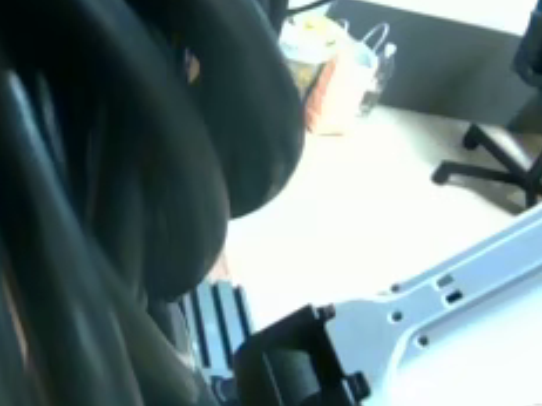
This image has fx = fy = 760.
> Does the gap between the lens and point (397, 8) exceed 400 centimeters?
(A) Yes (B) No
B
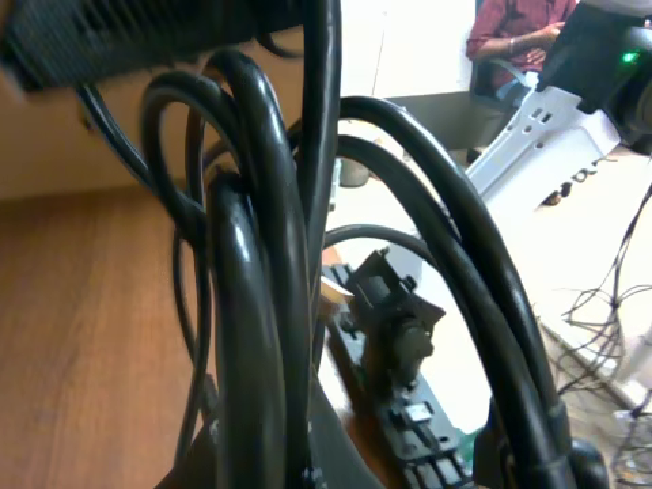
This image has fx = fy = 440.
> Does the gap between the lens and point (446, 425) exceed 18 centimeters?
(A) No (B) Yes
B
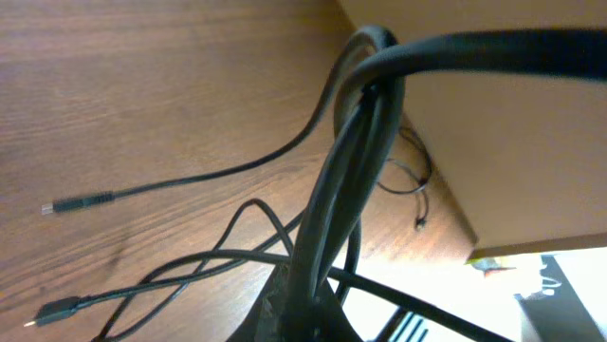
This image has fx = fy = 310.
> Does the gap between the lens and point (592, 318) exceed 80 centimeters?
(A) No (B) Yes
B
